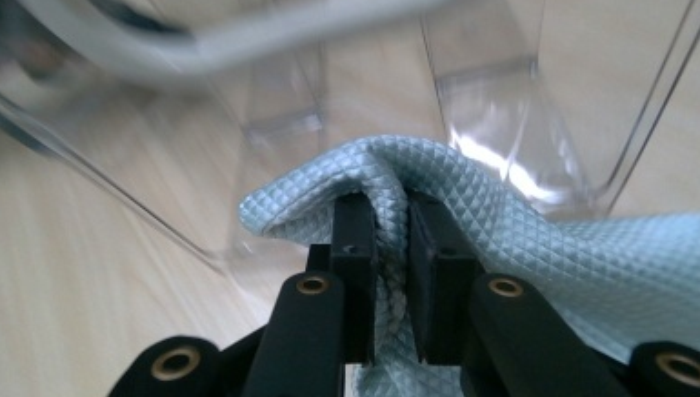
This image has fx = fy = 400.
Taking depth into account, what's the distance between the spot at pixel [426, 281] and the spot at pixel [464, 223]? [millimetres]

31 mm.

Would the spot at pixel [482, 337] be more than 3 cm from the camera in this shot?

Yes.

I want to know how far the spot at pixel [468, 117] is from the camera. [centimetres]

17.7 cm.

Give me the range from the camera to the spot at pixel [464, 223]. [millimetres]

100 mm.

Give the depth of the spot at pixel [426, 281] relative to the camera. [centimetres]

7.4 cm.

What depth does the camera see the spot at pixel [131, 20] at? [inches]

6.1 in.

